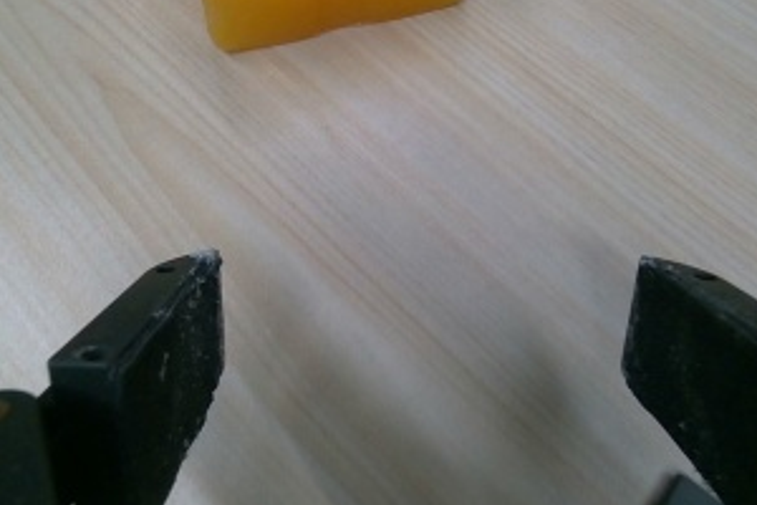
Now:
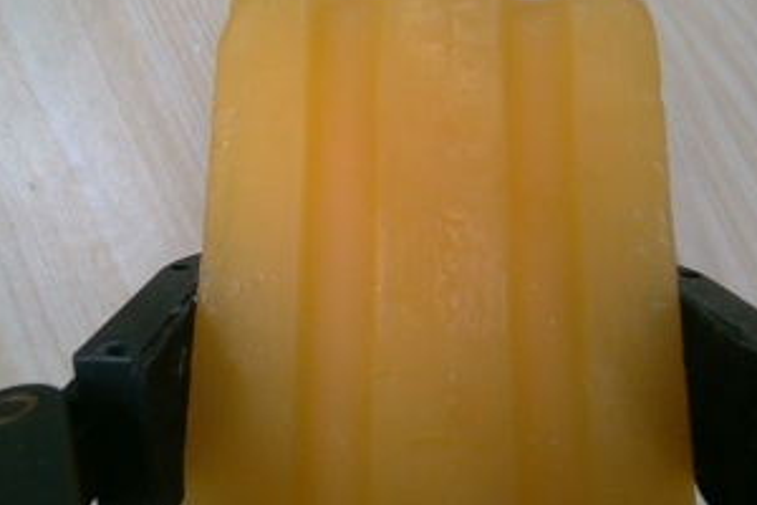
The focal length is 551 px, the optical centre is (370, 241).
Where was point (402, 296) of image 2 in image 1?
out of view
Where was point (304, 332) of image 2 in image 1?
out of view
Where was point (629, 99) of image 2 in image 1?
out of view
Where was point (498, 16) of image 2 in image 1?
out of view
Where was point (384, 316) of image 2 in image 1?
out of view
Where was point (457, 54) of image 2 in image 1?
out of view
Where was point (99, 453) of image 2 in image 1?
on the gripper
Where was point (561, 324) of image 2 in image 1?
out of view
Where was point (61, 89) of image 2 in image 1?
out of view
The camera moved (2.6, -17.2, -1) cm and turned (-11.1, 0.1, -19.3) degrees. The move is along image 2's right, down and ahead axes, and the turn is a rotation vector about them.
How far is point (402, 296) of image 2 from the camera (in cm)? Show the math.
In image 1: out of view, so can't triangulate
Depth ≈ 7.5 cm
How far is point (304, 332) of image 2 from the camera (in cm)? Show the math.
In image 1: out of view, so can't triangulate
Depth ≈ 7.4 cm
